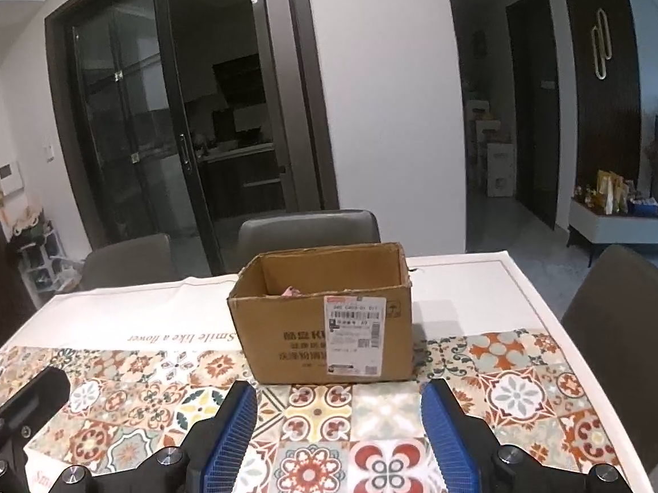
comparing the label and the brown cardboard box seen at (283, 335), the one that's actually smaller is the label.
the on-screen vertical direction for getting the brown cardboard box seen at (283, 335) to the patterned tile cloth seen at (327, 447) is down
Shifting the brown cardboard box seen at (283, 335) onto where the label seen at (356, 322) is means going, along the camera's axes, 92 millimetres right, 18 millimetres up and 21 millimetres back.
